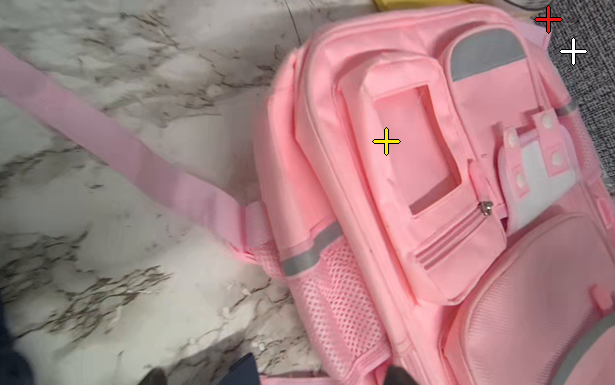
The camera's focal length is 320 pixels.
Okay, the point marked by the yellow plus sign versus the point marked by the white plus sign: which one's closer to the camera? The point marked by the yellow plus sign.
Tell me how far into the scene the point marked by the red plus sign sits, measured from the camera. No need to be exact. 547 mm.
